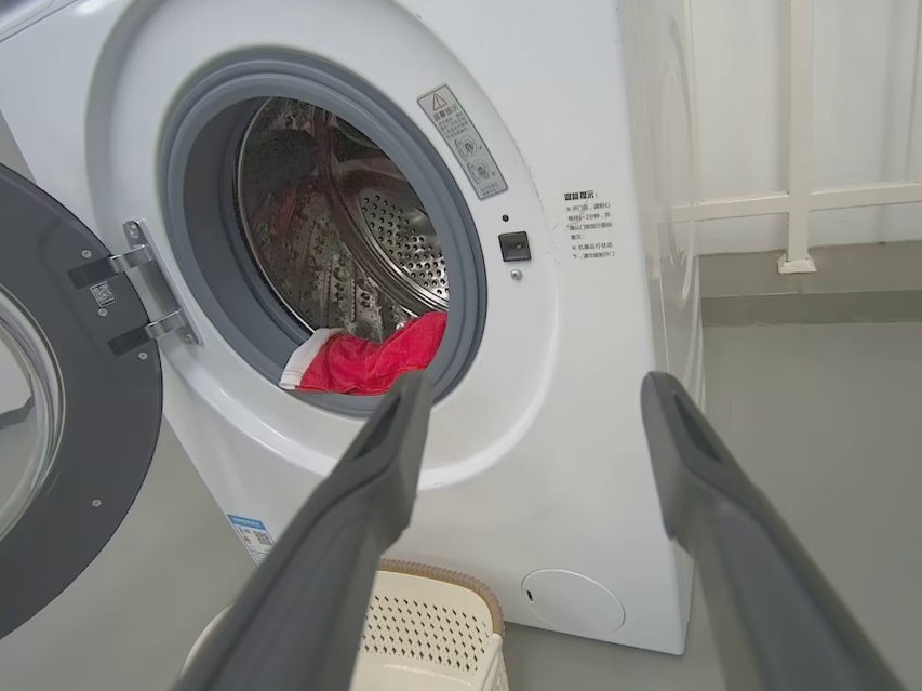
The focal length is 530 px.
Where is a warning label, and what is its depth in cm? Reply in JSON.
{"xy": [450, 119], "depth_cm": 34.7}
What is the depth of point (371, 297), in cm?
74.4
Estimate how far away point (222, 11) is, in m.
0.37
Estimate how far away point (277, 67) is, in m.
0.37
